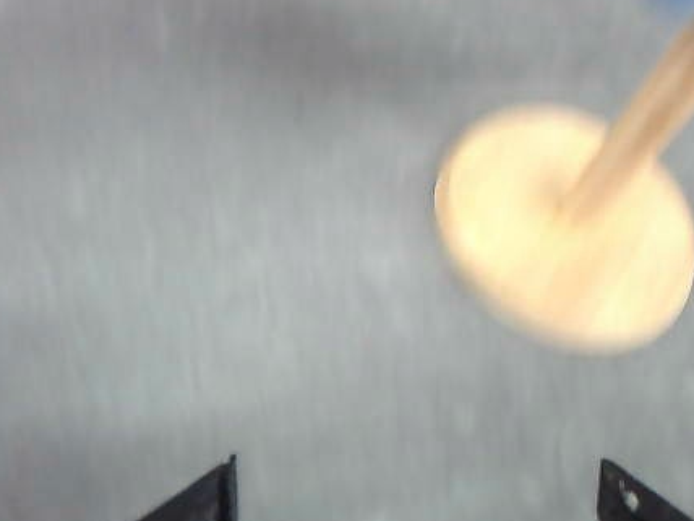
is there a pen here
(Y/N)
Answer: N
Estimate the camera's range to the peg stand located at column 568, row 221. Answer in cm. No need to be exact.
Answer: 39 centimetres
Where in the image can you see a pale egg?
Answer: I can't answer that: there isn't a pale egg in the photo.
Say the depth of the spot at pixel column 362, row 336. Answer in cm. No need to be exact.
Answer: 35 centimetres
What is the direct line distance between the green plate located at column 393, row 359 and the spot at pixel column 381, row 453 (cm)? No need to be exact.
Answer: I can't answer that: there isn't a green plate in the photo.
